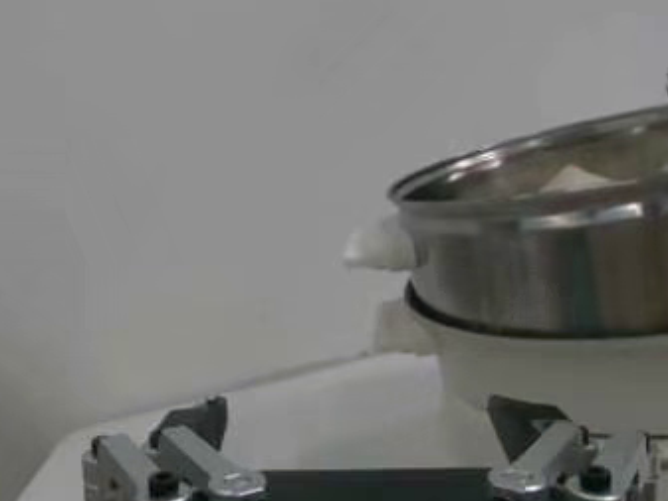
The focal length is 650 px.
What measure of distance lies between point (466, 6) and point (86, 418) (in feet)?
2.056

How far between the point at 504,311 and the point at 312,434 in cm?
31.6

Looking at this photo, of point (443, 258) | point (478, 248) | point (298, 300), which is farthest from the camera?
point (298, 300)

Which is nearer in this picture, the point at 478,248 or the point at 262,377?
the point at 478,248

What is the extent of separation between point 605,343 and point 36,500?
0.544 meters

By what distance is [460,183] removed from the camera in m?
0.513

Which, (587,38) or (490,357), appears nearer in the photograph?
(490,357)

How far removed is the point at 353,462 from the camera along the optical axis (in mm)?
539

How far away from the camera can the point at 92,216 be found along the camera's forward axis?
707 millimetres

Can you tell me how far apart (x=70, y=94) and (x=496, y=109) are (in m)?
0.454

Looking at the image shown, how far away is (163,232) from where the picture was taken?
2.346ft

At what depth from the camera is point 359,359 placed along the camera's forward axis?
75.2 cm

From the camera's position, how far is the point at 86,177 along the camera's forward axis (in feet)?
2.288

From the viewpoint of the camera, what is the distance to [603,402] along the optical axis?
1.051ft

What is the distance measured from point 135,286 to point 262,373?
0.175 m

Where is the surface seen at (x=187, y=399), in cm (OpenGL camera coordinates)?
(-17.1, -17.3, -75.6)

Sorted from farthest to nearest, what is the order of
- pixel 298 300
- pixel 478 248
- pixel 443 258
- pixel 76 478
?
pixel 298 300 > pixel 76 478 > pixel 443 258 > pixel 478 248

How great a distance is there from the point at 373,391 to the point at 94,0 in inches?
19.30

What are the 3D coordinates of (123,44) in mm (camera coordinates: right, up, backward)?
(-218, 214, -673)

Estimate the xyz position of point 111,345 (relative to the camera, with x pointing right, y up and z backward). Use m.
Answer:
(-0.253, -0.108, -0.737)

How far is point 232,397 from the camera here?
2.395ft

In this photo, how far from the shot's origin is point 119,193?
70.3 centimetres

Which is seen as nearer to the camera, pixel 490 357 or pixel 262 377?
pixel 490 357
